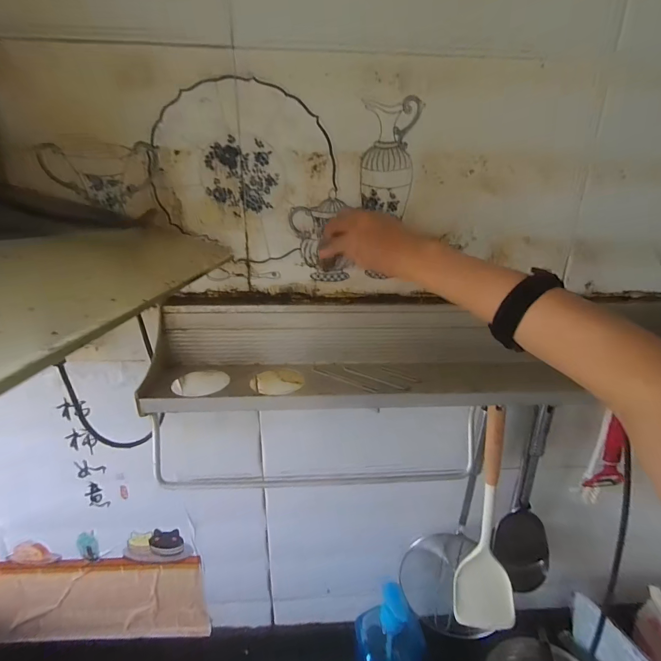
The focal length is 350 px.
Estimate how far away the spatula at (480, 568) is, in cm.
53.4
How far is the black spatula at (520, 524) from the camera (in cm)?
58.0
